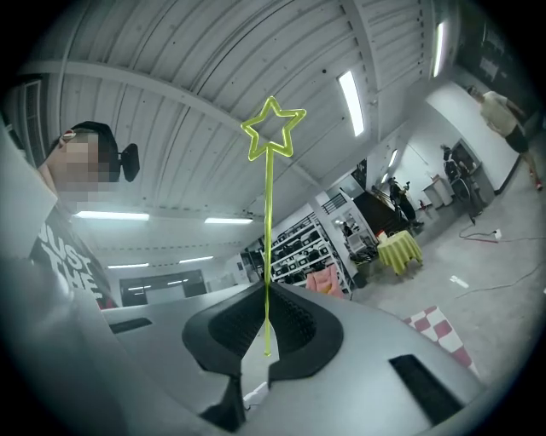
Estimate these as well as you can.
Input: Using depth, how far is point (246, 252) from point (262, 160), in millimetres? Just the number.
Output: 5776
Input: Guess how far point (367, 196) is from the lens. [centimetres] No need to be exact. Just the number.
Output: 691
